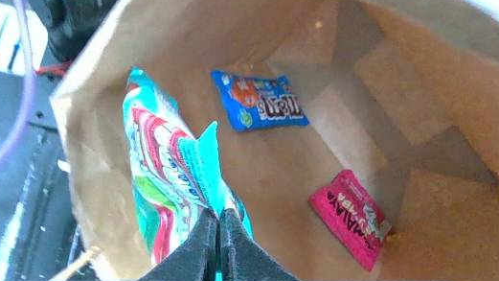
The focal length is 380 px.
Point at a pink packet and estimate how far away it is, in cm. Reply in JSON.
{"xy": [344, 204], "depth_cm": 40.7}
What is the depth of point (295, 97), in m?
0.433
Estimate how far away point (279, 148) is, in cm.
40.1
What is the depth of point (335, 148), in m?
0.431
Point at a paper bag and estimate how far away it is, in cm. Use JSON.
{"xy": [403, 74], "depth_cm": 36.1}
